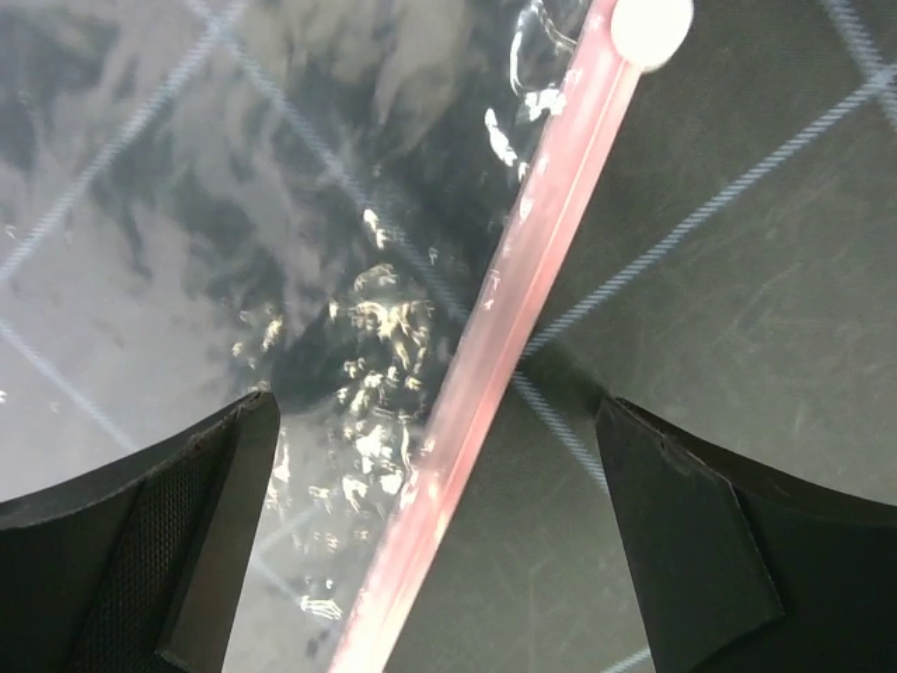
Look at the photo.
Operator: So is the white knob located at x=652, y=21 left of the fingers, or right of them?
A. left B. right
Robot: B
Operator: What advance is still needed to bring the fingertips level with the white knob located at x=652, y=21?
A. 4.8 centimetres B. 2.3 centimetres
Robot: A
